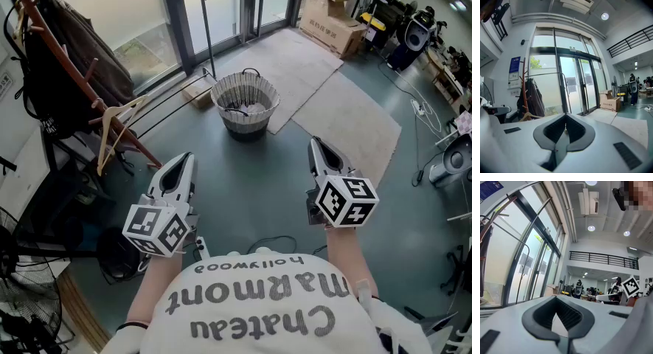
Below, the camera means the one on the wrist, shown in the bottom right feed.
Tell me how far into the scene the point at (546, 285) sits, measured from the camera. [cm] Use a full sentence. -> The camera sees the point at (546, 285) at a depth of 260.9 cm.
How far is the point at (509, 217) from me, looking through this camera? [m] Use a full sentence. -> The point at (509, 217) lies at roughly 0.684 m from the camera.
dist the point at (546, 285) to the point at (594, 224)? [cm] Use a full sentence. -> Measured in 3D, the distance from the point at (546, 285) to the point at (594, 224) is 585.1 cm.
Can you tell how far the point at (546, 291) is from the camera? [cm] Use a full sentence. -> From the lens, the point at (546, 291) is about 233.0 cm away.
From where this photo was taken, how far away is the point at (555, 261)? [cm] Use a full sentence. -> The distance between the lens and the point at (555, 261) is 347.4 cm.
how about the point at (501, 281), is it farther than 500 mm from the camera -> yes
